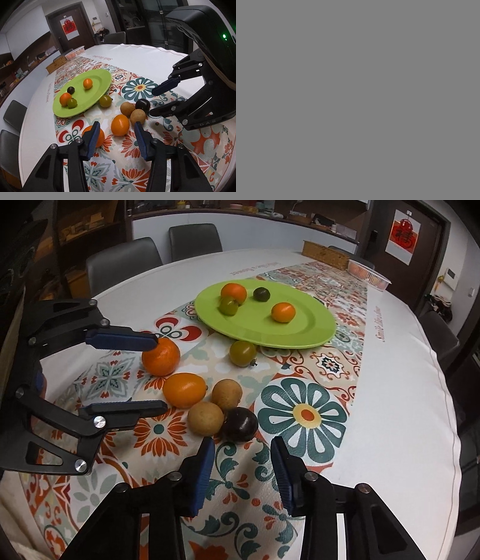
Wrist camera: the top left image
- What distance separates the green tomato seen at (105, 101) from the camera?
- 0.194 m
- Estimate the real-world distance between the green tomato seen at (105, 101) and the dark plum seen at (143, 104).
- 0.080 m
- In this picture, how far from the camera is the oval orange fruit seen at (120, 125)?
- 0.140 m
